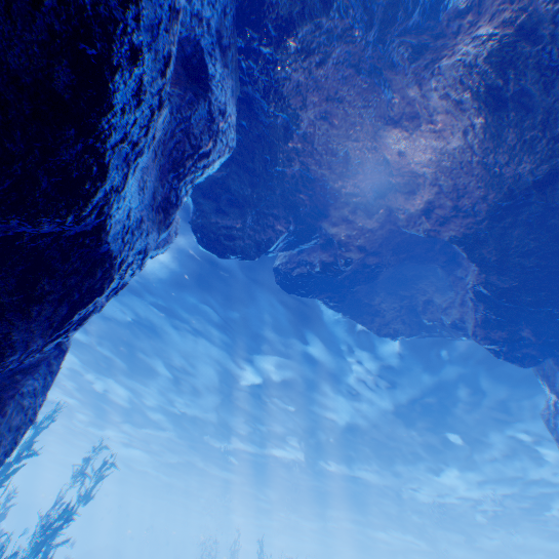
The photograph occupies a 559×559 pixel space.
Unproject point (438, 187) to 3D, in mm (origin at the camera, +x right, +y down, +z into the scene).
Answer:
(2704, -1570, 5786)

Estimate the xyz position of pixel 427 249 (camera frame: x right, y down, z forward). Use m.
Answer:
(3.52, -0.70, 8.06)

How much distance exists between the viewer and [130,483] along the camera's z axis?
4524cm

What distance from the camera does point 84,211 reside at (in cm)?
224

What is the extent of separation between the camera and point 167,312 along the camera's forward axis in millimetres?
14245

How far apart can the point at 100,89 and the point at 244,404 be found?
758 inches

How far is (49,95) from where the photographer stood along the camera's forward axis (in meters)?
1.69

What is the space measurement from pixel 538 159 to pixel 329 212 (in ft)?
11.8

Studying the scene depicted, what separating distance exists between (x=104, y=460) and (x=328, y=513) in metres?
27.8

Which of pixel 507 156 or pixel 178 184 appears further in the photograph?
pixel 507 156

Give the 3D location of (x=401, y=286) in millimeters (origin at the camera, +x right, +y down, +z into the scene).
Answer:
(3613, 229, 9945)

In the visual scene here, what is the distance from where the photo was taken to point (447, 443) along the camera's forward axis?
17.2m

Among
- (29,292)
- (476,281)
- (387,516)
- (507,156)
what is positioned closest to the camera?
(29,292)

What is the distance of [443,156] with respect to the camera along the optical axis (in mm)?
5321

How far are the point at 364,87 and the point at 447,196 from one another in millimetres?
2291

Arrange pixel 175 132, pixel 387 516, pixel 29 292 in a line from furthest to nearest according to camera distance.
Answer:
1. pixel 387 516
2. pixel 175 132
3. pixel 29 292

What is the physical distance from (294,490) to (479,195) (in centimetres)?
3174

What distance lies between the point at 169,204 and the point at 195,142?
839mm

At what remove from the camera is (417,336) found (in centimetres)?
1060

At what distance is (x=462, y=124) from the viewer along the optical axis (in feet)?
16.0

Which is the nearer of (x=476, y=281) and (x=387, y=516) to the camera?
(x=476, y=281)

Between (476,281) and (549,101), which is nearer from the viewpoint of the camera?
(549,101)

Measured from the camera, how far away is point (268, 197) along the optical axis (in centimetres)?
699
